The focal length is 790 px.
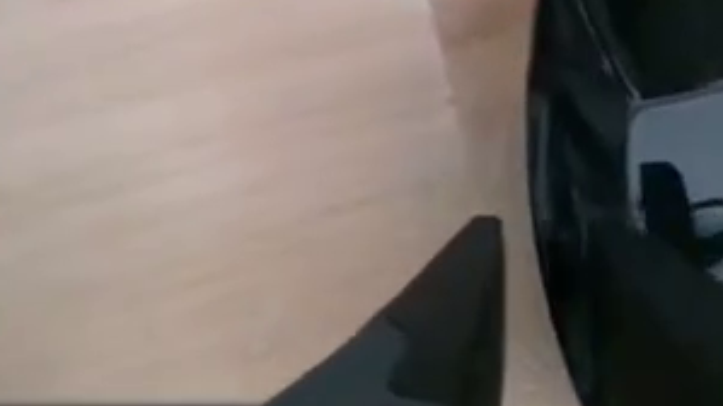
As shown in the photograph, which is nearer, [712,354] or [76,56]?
[712,354]

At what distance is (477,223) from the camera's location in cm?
10.2

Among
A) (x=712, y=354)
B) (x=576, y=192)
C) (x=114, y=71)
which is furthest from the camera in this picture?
(x=114, y=71)

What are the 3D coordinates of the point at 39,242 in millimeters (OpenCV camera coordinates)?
(-45, 5, 120)

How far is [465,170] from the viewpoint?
121mm

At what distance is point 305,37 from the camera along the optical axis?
0.384ft

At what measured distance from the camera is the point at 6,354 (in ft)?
0.401

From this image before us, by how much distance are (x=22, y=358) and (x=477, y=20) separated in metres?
0.082

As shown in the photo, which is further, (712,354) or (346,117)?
(346,117)

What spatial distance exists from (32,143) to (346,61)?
46 millimetres

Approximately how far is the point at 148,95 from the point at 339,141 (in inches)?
1.11

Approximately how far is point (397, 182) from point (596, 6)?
4.1 centimetres

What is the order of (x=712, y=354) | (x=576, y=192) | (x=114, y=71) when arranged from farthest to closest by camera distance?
(x=114, y=71) > (x=576, y=192) > (x=712, y=354)

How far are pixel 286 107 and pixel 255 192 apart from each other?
1.3 cm

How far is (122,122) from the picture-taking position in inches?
4.65

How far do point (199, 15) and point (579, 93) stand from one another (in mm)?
56

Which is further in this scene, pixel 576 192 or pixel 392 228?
pixel 392 228

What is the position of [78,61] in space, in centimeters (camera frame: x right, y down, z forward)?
(-4.0, -2.0, 11.7)

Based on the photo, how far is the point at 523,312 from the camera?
0.408ft

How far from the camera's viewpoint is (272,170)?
12.0 cm

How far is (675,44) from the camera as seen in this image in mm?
96

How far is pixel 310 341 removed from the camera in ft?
0.406

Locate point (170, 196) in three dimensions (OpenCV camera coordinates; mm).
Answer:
(-27, -1, 120)
